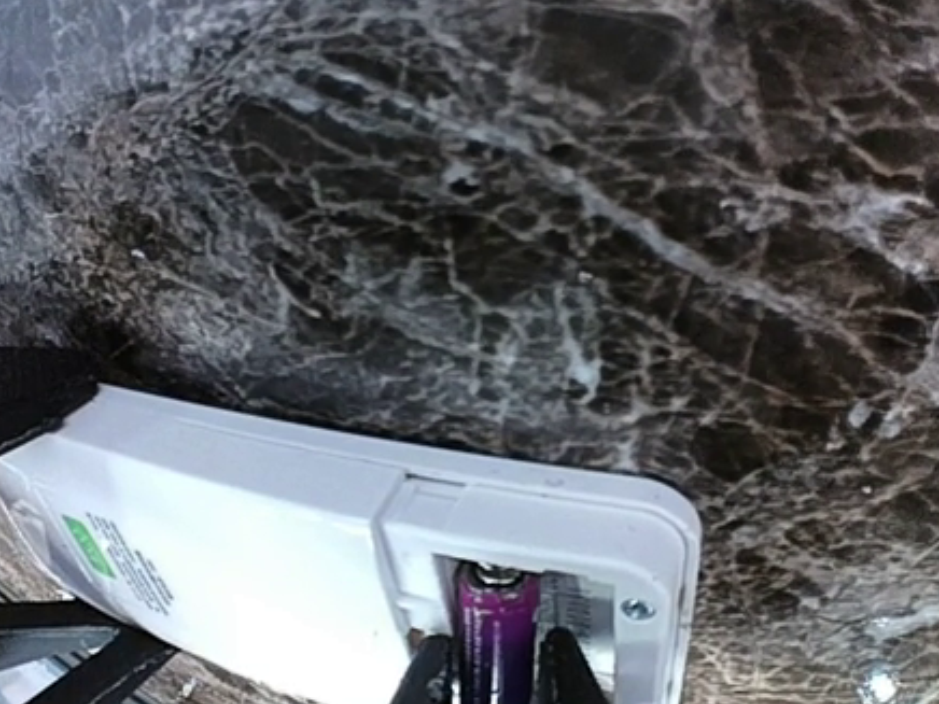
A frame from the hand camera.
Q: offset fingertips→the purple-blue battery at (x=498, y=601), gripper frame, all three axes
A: 0.0 inches to the right, 0.7 inches up and 0.2 inches back
